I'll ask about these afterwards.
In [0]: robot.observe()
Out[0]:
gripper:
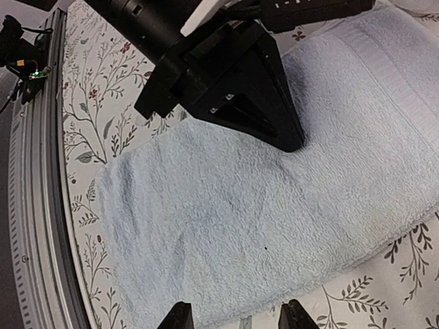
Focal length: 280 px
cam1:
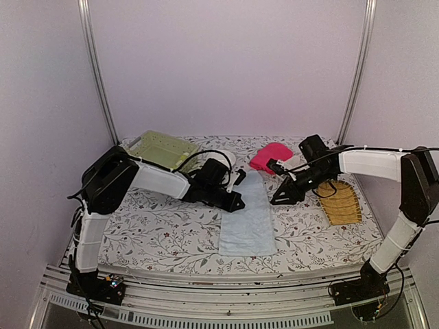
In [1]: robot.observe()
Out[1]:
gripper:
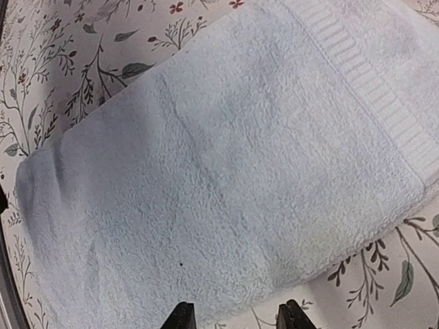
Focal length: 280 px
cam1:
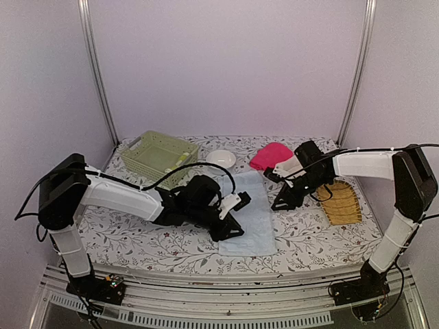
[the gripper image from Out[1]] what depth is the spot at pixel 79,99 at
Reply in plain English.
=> 0.222 meters.
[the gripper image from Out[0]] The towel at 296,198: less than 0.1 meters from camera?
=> No
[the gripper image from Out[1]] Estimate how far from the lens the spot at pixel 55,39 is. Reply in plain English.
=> Around 0.262 meters.
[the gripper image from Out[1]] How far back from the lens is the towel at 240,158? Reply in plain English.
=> Estimated at 0.154 meters.
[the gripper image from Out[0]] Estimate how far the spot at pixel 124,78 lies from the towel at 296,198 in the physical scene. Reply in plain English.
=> It comes to 0.255 meters.
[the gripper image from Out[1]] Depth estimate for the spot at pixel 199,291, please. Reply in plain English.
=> That's 0.146 meters.
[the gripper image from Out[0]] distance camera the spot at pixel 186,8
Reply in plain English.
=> Depth: 0.150 meters.
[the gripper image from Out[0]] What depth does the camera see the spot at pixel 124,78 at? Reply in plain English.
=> Roughly 0.319 meters from the viewpoint.
